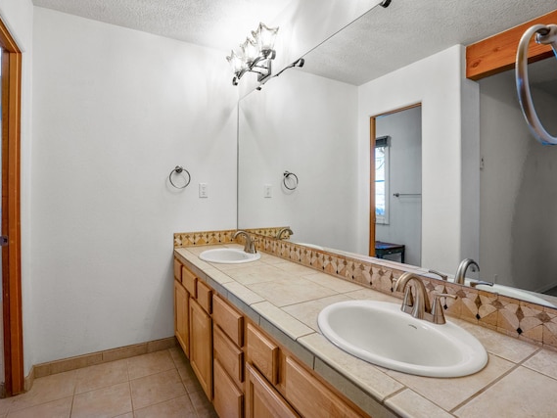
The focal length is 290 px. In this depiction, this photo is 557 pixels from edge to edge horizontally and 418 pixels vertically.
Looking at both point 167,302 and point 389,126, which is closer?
point 389,126

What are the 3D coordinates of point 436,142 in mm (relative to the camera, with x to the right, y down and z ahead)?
(580, -246, 1088)

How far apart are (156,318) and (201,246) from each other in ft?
2.11

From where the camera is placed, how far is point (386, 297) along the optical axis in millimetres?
1171

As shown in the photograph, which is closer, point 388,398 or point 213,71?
point 388,398

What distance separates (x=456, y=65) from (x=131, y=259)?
2.20m

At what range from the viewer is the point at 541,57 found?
787 mm

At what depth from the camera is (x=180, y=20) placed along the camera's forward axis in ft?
6.45

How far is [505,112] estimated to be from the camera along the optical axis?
898 millimetres

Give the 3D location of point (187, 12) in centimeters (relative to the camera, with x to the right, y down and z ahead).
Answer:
(-61, -130, 189)

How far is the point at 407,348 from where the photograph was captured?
37.0 inches

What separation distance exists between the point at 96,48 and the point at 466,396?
260cm

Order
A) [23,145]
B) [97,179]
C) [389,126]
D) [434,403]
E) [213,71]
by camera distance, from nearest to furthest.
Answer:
[434,403] → [389,126] → [23,145] → [97,179] → [213,71]

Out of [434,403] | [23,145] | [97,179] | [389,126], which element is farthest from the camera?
[97,179]

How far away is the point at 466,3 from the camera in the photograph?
97 centimetres

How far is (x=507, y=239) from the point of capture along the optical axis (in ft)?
3.07

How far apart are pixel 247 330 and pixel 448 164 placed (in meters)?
0.96

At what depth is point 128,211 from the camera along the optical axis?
6.81ft

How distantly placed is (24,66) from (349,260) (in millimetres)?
2180

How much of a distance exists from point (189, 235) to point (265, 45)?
149 centimetres

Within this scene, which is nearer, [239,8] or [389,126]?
[389,126]

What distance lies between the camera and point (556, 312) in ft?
2.54

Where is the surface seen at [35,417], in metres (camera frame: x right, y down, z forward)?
(-1.31, 1.13, 1.51)
